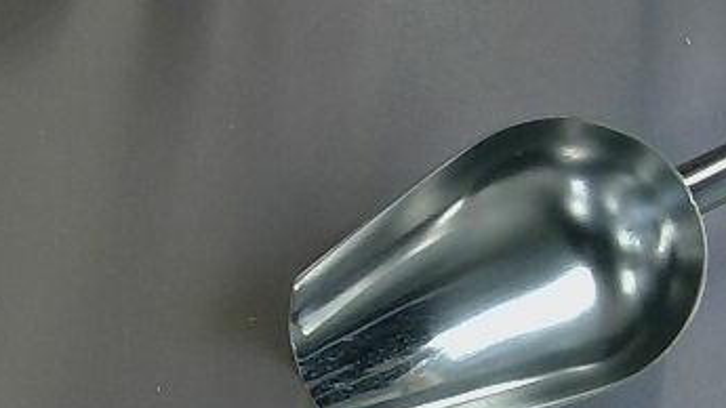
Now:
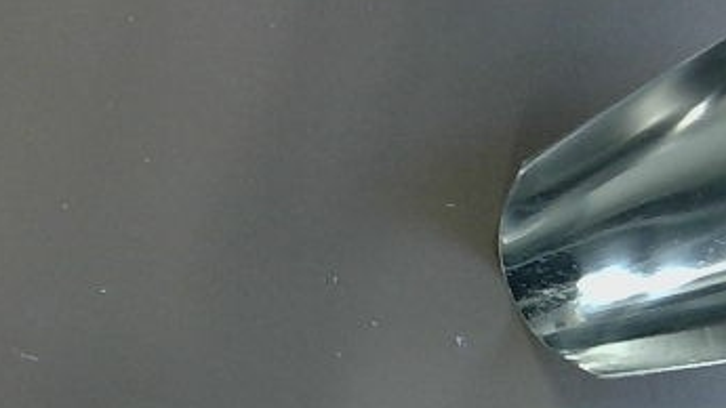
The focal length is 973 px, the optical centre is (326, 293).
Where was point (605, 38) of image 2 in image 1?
[370, 174]
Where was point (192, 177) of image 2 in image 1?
[34, 312]
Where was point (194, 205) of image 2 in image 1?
[37, 335]
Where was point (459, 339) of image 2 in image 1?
out of view
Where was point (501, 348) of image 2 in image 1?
out of view
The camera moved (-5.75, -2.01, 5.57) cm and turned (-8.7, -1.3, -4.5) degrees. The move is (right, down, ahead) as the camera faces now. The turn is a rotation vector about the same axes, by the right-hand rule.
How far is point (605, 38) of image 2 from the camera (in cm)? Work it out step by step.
Match in image 1: (370, 174)
Lens distortion: small
Without the rotation = (370, 174) rotated by (8.7, 1.3, 4.5) degrees = (409, 25)
Shift in x = 409 - 605 = -196 px
Pixels from centre = 409 - 326 = 83 px
Depth = (focal length * move right - pixels from centre * move ahead) / shift = (973 * (-5.75) - 83 * 5.57) / (-196) = (-5594.75 - 462.31) / (-196) = -6057.06 / (-196) = 30.9 cm
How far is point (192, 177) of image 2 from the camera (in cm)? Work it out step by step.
Match in image 1: (34, 312)
Lens distortion: small
Without the rotation = (34, 312) rotated by (8.7, 1.3, 4.5) degrees = (60, 142)
Shift in x = 60 - 192 = -132 px
Pixels from centre = 60 - 326 = -266 px
Depth = (focal length * move right - pixels from centre * move ahead) / shift = (973 * (-5.75) - (-266) * 5.57) / (-132) = (-5594.75 - (-1481.62)) / (-132) = -4113.13 / (-132) = 31.2 cm
